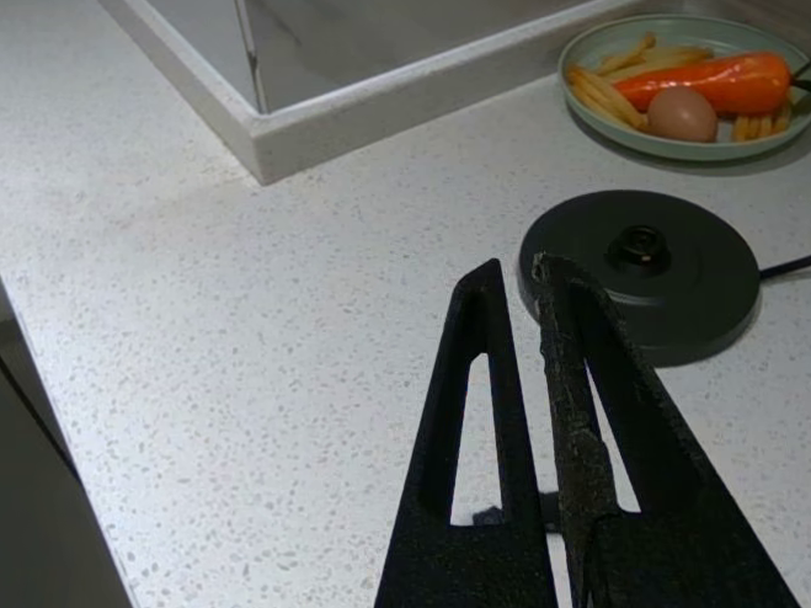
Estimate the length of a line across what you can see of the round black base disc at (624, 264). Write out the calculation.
Real span ≈ 14.5 cm
Edge pixels: (527, 227), (757, 315)
Span in pixels = sqrt((757 - 527)^2 + (315 - 227)^2) = 246 px
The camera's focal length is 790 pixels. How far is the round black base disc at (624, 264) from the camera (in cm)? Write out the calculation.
Depth = focal length * real span / span in pixels = 790 * 14.5 / 246 = 46.6 cm
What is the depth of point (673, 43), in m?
0.657
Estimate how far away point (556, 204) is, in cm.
53.2
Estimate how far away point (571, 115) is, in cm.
61.0
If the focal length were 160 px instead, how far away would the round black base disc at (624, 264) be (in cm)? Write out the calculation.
Depth = focal length * real span / span in pixels = 160 * 14.5 / 246 = 9.4 cm
